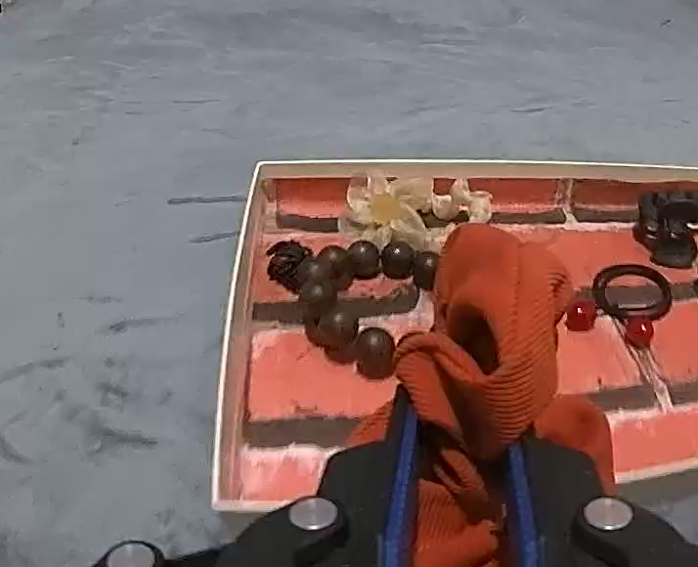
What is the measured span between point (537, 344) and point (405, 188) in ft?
0.878

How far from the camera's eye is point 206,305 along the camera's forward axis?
1.078 feet

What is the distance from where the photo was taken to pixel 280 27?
68.7 centimetres

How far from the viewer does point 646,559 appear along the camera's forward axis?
6.4cm

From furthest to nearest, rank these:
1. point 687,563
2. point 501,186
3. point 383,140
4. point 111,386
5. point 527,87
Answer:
point 527,87, point 383,140, point 501,186, point 111,386, point 687,563

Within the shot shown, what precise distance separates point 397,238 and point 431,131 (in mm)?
175

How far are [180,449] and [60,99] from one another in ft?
1.423

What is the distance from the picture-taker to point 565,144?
0.471 m

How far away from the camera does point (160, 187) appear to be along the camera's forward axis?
42.0 centimetres

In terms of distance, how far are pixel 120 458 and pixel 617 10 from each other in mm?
943

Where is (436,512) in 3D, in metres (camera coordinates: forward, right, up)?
(0.104, 0.015, -0.042)

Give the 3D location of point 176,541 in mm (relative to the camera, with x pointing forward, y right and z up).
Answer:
(224, -74, -104)

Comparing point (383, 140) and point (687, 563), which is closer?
point (687, 563)

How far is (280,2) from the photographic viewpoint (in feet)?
2.516

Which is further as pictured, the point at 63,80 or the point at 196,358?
the point at 63,80

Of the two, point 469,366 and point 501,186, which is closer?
point 469,366

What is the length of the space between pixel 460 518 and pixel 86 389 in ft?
0.770

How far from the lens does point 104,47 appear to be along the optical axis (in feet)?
2.111

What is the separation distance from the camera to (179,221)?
38.8 centimetres

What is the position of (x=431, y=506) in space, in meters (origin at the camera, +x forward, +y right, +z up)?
(0.105, 0.014, -0.041)

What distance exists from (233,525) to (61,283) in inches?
8.10

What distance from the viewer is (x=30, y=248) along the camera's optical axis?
0.363m

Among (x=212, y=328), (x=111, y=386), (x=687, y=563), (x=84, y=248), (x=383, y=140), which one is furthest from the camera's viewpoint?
(x=383, y=140)
